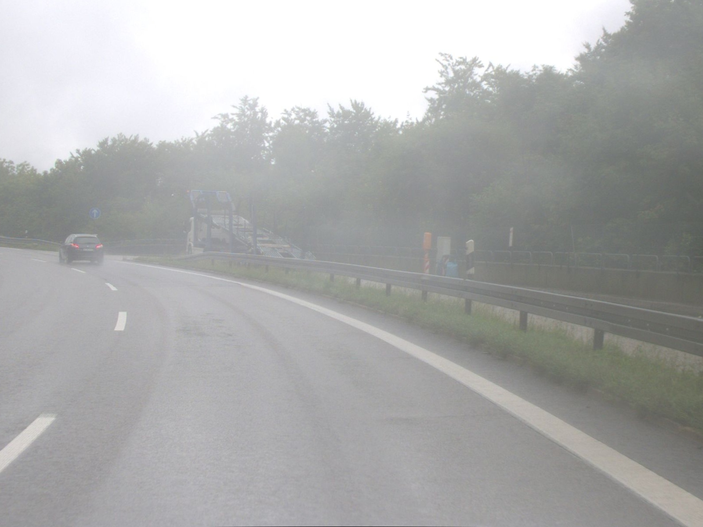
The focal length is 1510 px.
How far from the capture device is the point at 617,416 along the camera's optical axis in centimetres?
1292

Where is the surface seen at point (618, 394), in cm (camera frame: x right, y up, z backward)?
(240, -117, -1354)

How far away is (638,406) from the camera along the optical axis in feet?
43.3

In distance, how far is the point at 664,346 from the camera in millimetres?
15726

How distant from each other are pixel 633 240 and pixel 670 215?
219cm

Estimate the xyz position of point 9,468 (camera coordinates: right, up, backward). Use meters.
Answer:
(-2.26, -1.35, -9.94)

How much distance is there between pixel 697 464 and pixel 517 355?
8130mm

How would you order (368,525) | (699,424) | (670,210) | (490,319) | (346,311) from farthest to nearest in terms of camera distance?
(670,210) → (346,311) → (490,319) → (699,424) → (368,525)

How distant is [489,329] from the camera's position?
20977mm

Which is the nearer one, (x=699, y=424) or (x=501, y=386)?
(x=699, y=424)

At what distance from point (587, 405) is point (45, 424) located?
4.80m

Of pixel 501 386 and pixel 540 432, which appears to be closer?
pixel 540 432

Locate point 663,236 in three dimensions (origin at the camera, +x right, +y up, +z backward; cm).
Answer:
(1043, 92, -5050)

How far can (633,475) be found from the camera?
32.0 ft

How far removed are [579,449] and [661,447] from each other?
1.90 feet

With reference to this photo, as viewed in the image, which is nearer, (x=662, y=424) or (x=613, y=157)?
(x=662, y=424)

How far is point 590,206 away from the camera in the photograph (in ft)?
182

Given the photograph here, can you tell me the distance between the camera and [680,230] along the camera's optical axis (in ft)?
166

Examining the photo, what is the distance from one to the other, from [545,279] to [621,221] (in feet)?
28.1

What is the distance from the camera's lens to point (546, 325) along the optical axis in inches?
823

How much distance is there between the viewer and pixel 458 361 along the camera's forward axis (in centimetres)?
1854

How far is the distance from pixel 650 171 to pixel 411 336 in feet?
101

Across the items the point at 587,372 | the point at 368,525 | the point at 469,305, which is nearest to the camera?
the point at 368,525
